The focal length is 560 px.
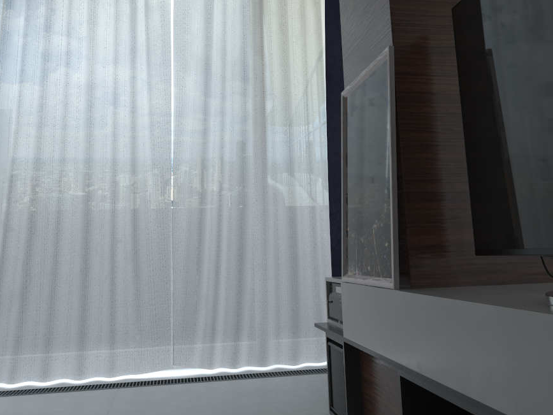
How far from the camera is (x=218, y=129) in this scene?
324cm

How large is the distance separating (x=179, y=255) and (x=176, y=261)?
1.3 inches

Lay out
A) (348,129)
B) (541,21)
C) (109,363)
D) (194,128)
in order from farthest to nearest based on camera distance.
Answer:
(194,128)
(109,363)
(348,129)
(541,21)

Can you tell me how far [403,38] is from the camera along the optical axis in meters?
1.64

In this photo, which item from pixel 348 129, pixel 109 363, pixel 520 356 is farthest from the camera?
pixel 109 363

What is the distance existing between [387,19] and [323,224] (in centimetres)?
179

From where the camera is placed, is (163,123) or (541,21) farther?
(163,123)

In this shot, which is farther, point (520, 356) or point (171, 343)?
point (171, 343)

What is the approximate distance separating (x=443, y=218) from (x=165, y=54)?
84.6 inches

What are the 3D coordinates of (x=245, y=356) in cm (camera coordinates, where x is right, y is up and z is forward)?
(-17, -80, 317)

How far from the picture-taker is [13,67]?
121 inches

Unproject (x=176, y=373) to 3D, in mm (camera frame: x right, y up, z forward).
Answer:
(-537, -879, 3136)

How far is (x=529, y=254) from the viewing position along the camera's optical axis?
1.28 metres

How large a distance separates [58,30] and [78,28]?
0.36 ft

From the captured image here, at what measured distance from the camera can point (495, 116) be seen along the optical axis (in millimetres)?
1391

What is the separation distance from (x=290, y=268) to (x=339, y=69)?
1.23 meters

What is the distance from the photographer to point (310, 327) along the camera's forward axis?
3245 mm

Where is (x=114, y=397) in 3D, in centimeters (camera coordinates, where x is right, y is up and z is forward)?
(-73, -85, 265)

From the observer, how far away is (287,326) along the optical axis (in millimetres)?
3203

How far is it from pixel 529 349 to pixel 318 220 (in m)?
2.36

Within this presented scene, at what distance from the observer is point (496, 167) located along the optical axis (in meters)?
1.40

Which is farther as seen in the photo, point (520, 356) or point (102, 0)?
point (102, 0)

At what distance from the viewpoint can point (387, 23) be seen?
1669 mm
